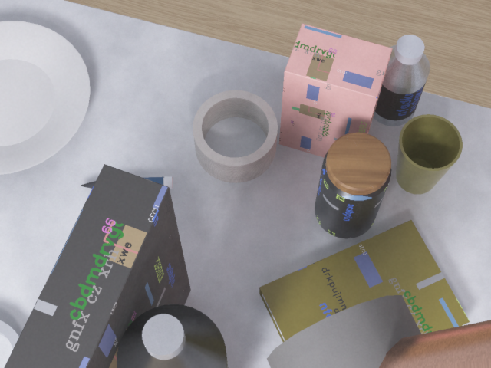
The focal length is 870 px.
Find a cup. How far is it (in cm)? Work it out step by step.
Location: (427, 151)
Edges: (400, 132), (446, 172)
Apparent size = √((446 − 400)² + (172 − 132)²) = 61 px
True size ≈ 6.5 cm
Distance from the camera = focal length × true size / apparent size = 870 × 6.5 / 61 = 92.7 cm
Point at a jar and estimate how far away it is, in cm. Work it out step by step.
Location: (352, 185)
Edges: (320, 175), (384, 196)
Apparent size = √((384 − 320)² + (196 − 175)²) = 67 px
True size ≈ 6.9 cm
Distance from the camera = focal length × true size / apparent size = 870 × 6.9 / 67 = 89.6 cm
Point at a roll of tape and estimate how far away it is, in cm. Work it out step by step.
Location: (229, 110)
Edges: (235, 90), (235, 182)
Apparent size = 182 − 90 = 92 px
True size ≈ 10.6 cm
Distance from the camera = focal length × true size / apparent size = 870 × 10.6 / 92 = 100.2 cm
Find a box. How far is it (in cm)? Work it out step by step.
Location: (329, 88)
Edges: (284, 81), (375, 107)
Apparent size = √((375 − 284)² + (107 − 81)²) = 95 px
True size ≈ 9.7 cm
Distance from the camera = focal length × true size / apparent size = 870 × 9.7 / 95 = 88.8 cm
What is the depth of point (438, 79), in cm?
182.6
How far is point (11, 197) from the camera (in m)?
1.002
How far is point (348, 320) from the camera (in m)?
0.547
